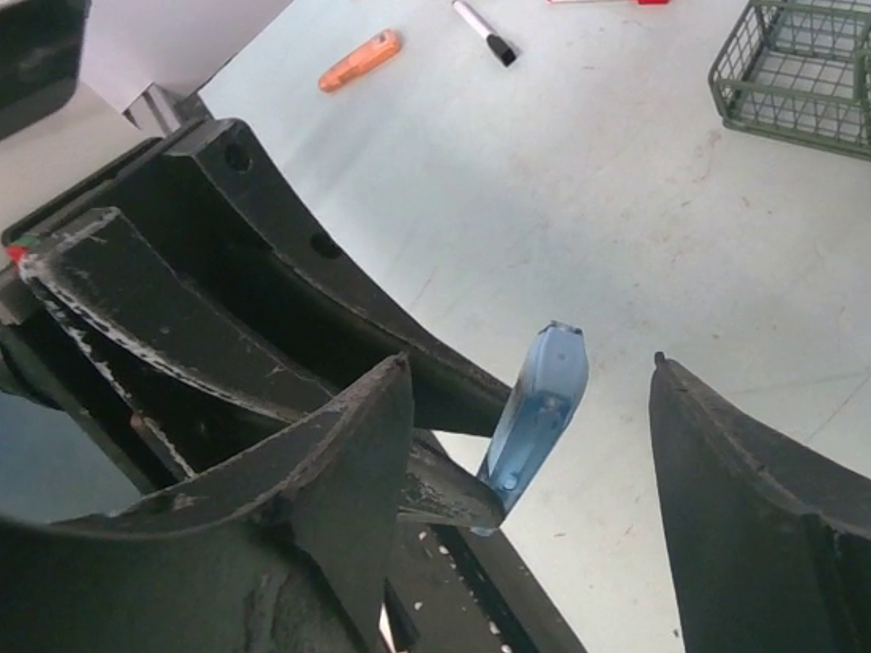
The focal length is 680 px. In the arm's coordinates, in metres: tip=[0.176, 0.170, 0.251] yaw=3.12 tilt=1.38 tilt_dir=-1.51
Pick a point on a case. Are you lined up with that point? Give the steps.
Case: at (538, 402)
Where the gripper would land if lowered vertically: (532, 371)
Gap right in the picture ≈ 0.001 m
Gap up in the picture ≈ -0.007 m
Picture right, in the arm's axes = (cos(yaw), sin(yaw)) = (cos(3.12), sin(3.12)) = (-1.000, 0.022)
Picture up, in the arm's axes = (-sin(yaw), cos(yaw)) = (-0.022, -1.000)
Move = gap right · picture right + gap up · picture up = 0.001 · (-1.000, 0.022) + (-0.007) · (-0.022, -1.000) = (-0.001, 0.007) m
Target = tip + move = (0.176, 0.170) + (-0.001, 0.007) = (0.175, 0.177) m
Length of the move = √((-0.001)² + 0.007²) = 0.007 m
Lined up (within 0.02 m)? 0.007 < 0.02, so yes
